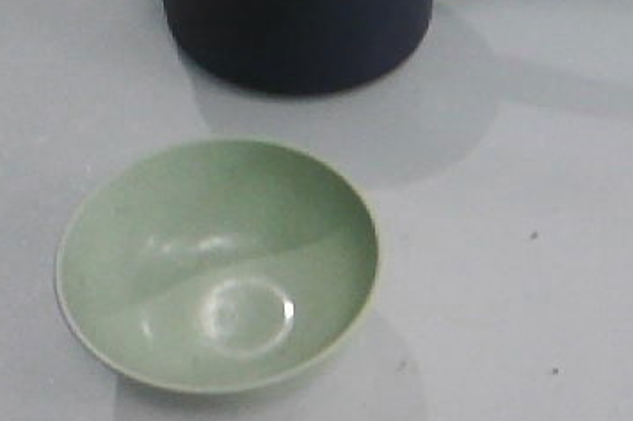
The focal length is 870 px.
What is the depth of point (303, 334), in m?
0.416
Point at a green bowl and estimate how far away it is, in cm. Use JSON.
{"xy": [216, 269], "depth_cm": 43.6}
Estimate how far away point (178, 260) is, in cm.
43.9
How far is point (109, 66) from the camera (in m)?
0.514
